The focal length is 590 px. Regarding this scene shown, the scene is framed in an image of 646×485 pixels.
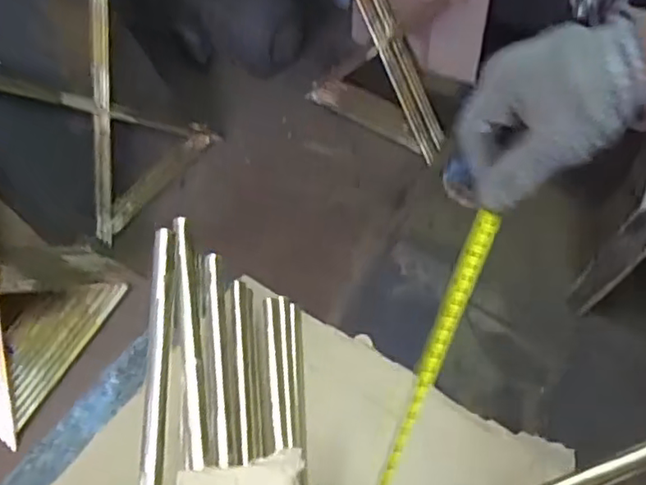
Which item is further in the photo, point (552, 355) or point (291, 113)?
point (291, 113)

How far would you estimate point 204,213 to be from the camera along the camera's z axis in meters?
1.619

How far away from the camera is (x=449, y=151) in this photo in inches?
63.09

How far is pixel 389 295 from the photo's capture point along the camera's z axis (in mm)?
1463

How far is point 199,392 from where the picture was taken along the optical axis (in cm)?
42.6

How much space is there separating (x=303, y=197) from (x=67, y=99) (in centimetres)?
60.3

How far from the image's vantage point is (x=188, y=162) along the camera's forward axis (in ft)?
5.153

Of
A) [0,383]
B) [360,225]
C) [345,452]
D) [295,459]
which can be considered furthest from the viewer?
[360,225]

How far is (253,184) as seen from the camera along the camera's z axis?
155.9 centimetres

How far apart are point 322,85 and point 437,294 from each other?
2.246 feet

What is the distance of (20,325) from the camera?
50.66 inches

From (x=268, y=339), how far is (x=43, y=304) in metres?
0.911

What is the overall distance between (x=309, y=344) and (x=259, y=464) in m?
0.232

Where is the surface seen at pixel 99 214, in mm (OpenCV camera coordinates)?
(-552, -69, 1494)

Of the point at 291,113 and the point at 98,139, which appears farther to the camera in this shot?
the point at 291,113

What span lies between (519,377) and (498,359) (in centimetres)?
6.5

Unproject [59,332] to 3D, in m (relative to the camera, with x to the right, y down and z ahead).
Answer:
(-0.586, 0.201, 1.344)

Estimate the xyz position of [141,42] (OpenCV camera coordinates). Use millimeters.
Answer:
(-516, -572, 1715)

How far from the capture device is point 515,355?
1392 mm

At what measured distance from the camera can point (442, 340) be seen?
358 millimetres

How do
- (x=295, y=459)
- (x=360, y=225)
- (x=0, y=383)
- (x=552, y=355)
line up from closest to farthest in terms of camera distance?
(x=295, y=459)
(x=0, y=383)
(x=552, y=355)
(x=360, y=225)

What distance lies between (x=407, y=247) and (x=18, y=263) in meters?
0.848

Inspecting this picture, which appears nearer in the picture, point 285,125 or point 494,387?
point 494,387
